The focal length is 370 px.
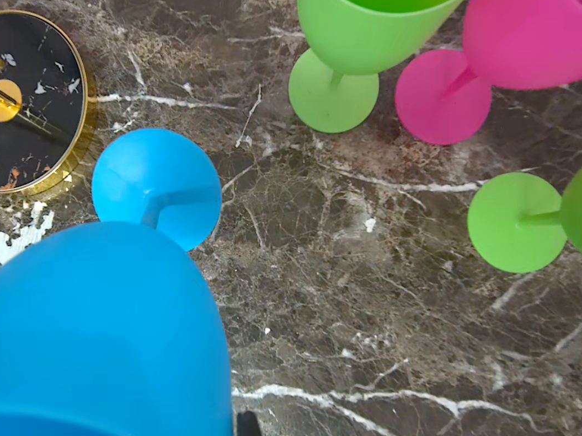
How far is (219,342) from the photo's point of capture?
0.284 ft

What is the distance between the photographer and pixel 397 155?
12.96 inches

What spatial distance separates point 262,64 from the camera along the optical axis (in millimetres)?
327

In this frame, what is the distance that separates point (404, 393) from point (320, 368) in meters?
0.068

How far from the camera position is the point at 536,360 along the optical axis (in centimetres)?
32.6

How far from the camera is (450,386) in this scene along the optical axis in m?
0.319

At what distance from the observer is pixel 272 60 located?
12.90 inches

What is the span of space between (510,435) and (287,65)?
331mm

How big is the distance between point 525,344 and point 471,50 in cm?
22.1

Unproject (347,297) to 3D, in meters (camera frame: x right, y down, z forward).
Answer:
(0.044, 0.062, 0.318)

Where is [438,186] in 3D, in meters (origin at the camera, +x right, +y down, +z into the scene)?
(0.117, -0.024, 0.330)

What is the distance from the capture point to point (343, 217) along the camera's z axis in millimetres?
322

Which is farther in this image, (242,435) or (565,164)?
(565,164)

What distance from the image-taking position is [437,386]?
31.8cm

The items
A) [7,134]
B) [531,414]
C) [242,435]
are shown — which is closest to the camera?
[242,435]

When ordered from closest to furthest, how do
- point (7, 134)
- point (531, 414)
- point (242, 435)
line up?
1. point (242, 435)
2. point (7, 134)
3. point (531, 414)

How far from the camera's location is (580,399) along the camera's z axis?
0.326 metres

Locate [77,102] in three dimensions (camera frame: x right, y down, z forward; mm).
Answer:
(-184, -93, 293)

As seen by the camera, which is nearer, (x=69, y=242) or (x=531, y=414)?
(x=69, y=242)

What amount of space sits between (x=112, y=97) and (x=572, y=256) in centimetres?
40.1

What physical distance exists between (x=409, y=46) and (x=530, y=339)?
250 millimetres

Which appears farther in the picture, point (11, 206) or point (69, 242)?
point (11, 206)

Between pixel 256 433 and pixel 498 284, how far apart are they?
297 millimetres
